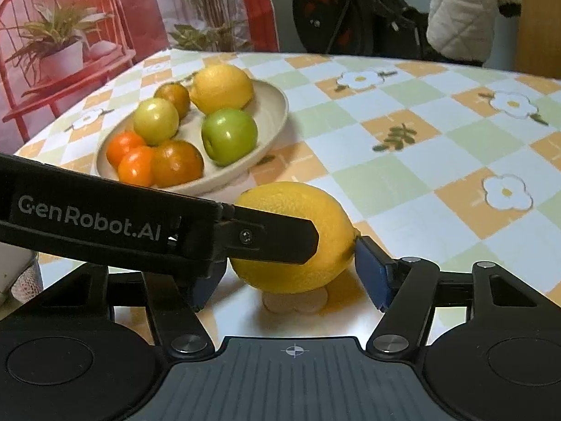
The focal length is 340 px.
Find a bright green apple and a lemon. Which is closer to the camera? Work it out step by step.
Bright green apple: at (228, 131), depth: about 26.2 cm
Lemon: at (218, 85), depth: about 32.4 cm
Depths: 26.2 < 32.4
Answer: bright green apple
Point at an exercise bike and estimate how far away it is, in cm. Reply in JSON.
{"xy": [348, 10], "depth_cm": 115.3}
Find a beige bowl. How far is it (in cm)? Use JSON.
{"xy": [269, 104], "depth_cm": 34.3}
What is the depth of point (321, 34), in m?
1.332
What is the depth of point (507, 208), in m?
0.203
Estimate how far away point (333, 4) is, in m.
1.186
